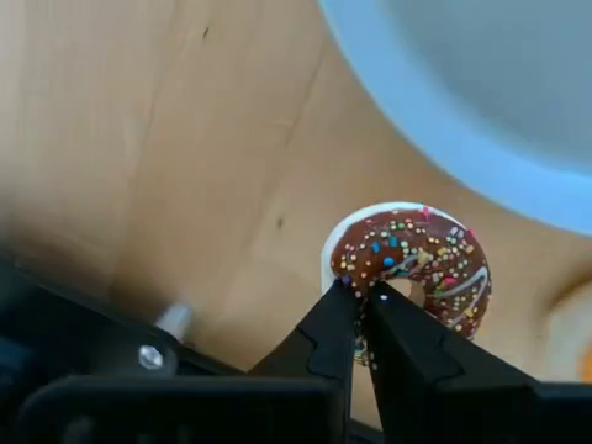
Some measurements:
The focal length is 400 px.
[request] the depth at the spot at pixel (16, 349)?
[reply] About 0.147 metres.
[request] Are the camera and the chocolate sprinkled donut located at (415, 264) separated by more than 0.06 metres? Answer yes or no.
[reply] Yes.
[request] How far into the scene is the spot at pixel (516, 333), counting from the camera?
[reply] About 0.146 metres.
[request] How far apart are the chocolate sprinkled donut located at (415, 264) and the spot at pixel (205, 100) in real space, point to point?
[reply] About 0.084 metres.
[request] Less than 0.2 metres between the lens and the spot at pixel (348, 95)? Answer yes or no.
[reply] Yes.
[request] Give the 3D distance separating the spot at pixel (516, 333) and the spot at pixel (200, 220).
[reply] About 0.126 metres.
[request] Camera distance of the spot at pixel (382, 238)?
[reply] About 0.101 metres.
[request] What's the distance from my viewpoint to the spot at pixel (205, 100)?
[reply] About 0.131 metres.
